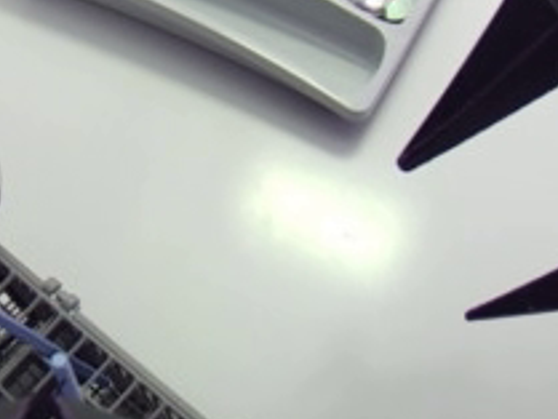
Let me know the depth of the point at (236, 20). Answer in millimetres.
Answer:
about 481 millimetres
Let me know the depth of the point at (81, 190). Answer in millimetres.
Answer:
about 399 millimetres
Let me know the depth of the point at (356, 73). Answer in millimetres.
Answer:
about 462 millimetres
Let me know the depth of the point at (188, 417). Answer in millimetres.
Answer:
about 221 millimetres
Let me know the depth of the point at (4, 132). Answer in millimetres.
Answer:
about 419 millimetres
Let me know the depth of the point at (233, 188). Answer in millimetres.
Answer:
about 408 millimetres
